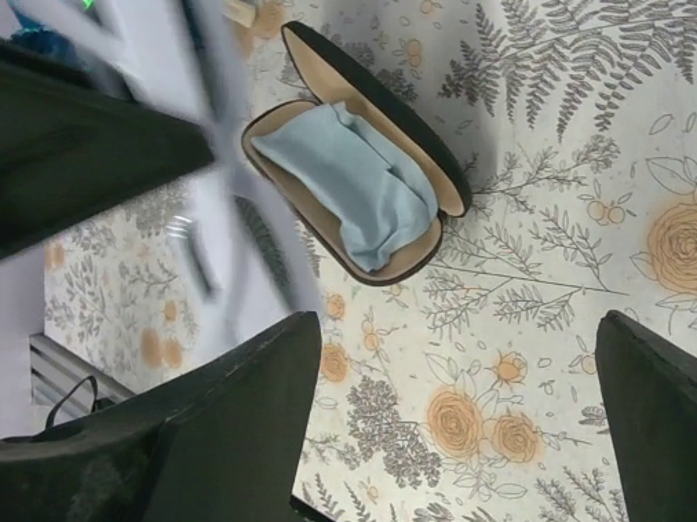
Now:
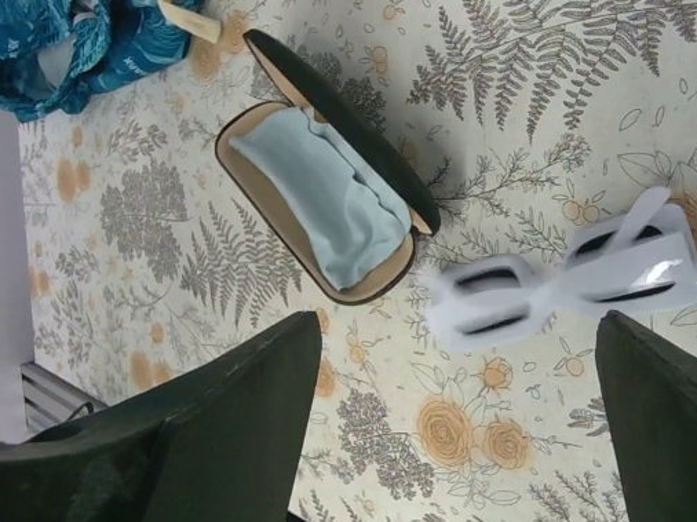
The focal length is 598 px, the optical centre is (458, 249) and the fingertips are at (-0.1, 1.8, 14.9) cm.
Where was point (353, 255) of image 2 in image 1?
[377, 242]
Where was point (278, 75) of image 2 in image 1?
[315, 61]
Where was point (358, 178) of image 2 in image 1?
[385, 166]
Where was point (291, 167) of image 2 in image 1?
[315, 163]
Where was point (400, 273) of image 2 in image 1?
[424, 258]
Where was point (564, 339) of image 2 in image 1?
[580, 337]
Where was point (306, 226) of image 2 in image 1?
[334, 211]
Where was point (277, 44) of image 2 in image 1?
[315, 31]
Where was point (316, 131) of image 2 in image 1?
[346, 122]
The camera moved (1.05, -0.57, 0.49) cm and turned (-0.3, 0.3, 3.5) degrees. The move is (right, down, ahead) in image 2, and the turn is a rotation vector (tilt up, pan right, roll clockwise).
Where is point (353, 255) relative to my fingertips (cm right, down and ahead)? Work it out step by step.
In image 1: (377, 242)
Lens distortion: small, but the parallax is too slight for a reliable depth
Depth ~ 32.7 cm
Right of the camera = (x - centre x) * depth / focal length = (353 - 458) * 32.7 / 598 = -5.7 cm
Down from the camera = (y - centre y) * depth / focal length = (255 - 249) * 32.7 / 598 = 0.3 cm
From the fingertips = (right, down, depth) - fingertips = (-5.7, 0.3, 32.7) - (-0.1, 1.8, 14.9) = (-5.6, -1.5, 17.8) cm
Is that point where the fingertips would close? no
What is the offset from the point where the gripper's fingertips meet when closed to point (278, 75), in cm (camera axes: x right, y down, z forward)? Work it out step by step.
In image 1: (315, 61)
Lens distortion: small
Corrected for the turn = (315, 61) rotated by (0.3, -0.3, -3.5) degrees = (300, 67)
Parallax in x = 300 - 278 = 22 px
Pixels from centre = 300 - 458 = -158 px
Depth = (focal length * move right - pixels from centre * move ahead) / parallax = (598 * 1.05 - (-158) * 0.49) / 22 = (627.9 - (-77.42)) / 22 = 705.32 / 22 = 32.1 cm
Right of the camera = (x - centre x) * depth / focal length = (278 - 458) * 32.1 / 598 = -9.7 cm
Down from the camera = (y - centre y) * depth / focal length = (75 - 249) * 32.1 / 598 = -9.3 cm
From the fingertips = (right, down, depth) - fingertips = (-9.7, -9.3, 32.1) - (-0.1, 1.8, 14.9) = (-9.6, -11.1, 17.2) cm
Is that point where the fingertips would close? no
